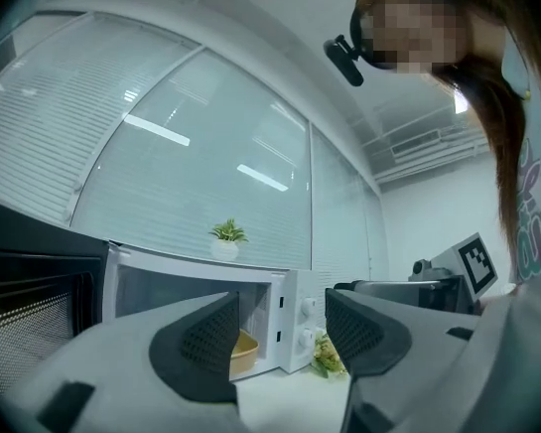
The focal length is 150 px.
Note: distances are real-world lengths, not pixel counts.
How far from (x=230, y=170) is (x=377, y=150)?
3.086 metres

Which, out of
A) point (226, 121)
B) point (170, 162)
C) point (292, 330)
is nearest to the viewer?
point (292, 330)

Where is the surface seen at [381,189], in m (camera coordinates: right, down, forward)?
(2.253, -0.564, 2.585)

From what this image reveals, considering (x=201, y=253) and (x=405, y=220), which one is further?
(x=405, y=220)

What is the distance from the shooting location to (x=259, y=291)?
326 millimetres

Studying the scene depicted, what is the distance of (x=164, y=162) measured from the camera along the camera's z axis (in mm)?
487

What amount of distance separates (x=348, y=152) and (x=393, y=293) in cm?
210.3

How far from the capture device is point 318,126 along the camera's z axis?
1.334 metres

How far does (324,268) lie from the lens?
2.966 ft

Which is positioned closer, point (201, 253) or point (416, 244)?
point (201, 253)

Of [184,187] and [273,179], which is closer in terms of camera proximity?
[184,187]

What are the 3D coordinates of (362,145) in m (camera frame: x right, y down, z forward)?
(1.674, -1.312, 2.318)

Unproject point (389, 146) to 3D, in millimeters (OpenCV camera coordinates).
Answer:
(2252, -1352, 2227)

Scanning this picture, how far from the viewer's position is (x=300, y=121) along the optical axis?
1167mm

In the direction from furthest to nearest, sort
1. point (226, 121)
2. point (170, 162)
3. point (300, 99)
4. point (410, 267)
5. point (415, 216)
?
point (415, 216) > point (410, 267) > point (300, 99) > point (226, 121) > point (170, 162)

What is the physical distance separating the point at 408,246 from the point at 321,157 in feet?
7.276

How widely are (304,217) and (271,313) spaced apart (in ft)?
2.212

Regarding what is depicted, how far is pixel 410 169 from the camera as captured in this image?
1.948 m

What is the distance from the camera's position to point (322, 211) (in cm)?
103.1

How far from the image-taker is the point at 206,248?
533mm

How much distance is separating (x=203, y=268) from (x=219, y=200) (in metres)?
0.412

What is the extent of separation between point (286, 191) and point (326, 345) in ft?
2.403

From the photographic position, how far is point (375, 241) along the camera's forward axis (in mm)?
1736
